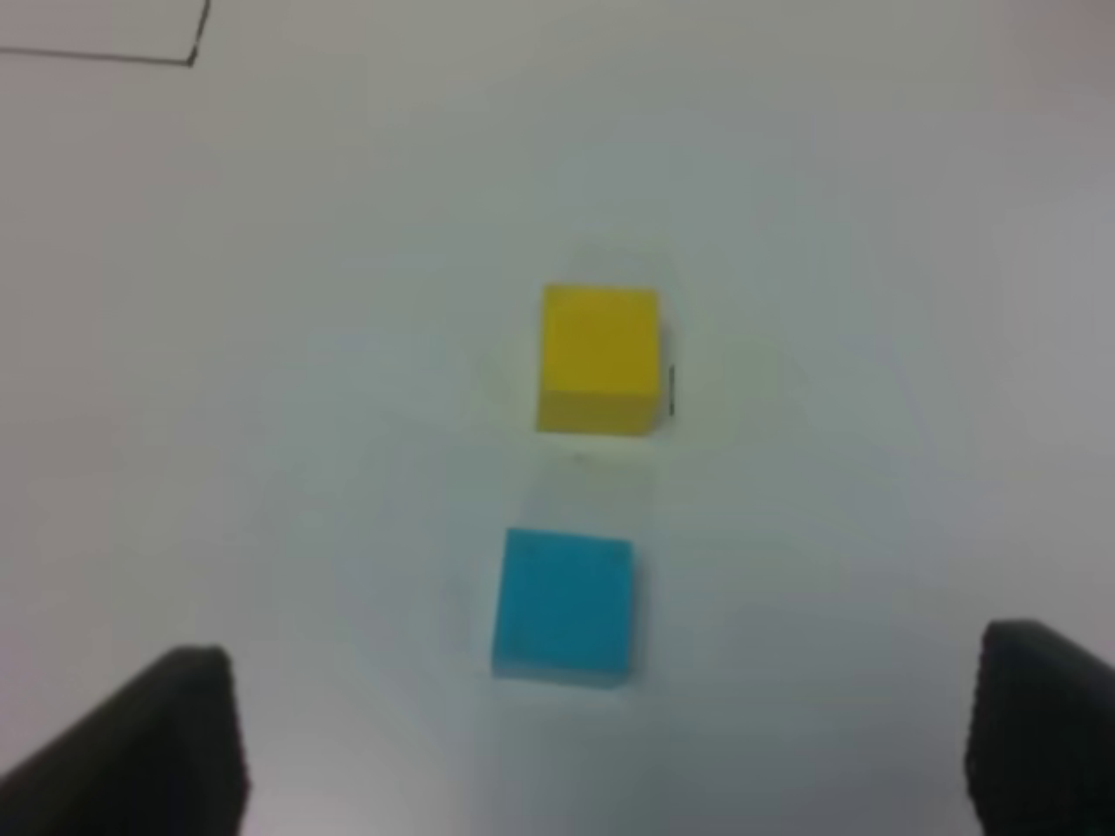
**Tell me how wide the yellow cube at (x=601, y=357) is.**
Something like 4 cm.

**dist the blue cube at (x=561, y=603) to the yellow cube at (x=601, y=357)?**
Close to 8 cm.

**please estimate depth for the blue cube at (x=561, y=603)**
30 cm.

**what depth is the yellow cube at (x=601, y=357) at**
That's 33 cm.

